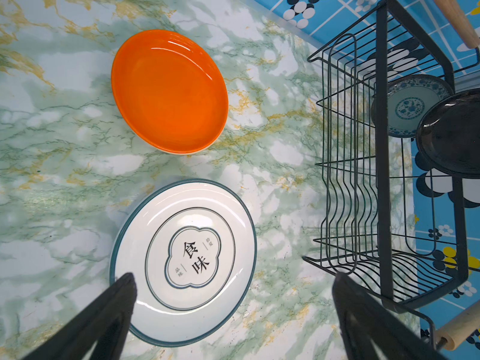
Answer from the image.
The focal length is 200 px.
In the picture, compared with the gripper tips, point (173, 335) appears lower.
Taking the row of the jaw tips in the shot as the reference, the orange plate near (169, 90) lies above it.
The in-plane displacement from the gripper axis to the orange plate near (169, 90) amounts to 8.5 cm left and 5.3 cm up.
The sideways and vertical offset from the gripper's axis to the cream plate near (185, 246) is 5.6 cm left and 10.9 cm down.
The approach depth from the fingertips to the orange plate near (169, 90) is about 23.7 cm.
